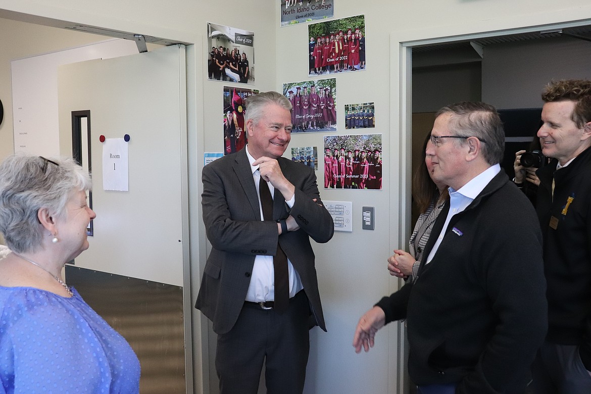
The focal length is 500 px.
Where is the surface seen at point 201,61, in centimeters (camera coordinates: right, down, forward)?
(-51, -73, 268)

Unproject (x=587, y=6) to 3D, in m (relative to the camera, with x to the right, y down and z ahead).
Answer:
(1.29, -0.84, 2.21)

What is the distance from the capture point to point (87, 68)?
115 inches

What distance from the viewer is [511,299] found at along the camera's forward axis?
132 cm

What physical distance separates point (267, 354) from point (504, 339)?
1.20m

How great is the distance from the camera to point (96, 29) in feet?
7.34

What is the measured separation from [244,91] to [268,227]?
1141mm

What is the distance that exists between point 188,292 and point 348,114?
53.3 inches

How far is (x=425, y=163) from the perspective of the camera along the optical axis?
2348mm

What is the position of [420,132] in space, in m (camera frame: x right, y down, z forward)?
(1.42, -0.73, 5.67)

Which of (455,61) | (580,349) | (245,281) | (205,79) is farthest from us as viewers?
(455,61)

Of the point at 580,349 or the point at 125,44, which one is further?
the point at 125,44

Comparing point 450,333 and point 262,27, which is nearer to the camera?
point 450,333

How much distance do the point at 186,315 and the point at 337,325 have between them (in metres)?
0.91

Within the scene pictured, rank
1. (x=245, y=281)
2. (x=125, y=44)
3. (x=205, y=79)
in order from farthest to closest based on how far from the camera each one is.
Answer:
(x=125, y=44)
(x=205, y=79)
(x=245, y=281)

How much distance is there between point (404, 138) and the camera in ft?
9.05

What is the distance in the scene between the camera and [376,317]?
70.9 inches

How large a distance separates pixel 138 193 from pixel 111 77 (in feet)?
2.22

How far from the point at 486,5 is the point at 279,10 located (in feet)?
4.11

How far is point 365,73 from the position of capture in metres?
2.84

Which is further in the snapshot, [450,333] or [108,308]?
[108,308]

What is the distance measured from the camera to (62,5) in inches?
82.6

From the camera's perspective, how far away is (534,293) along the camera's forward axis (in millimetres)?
1318
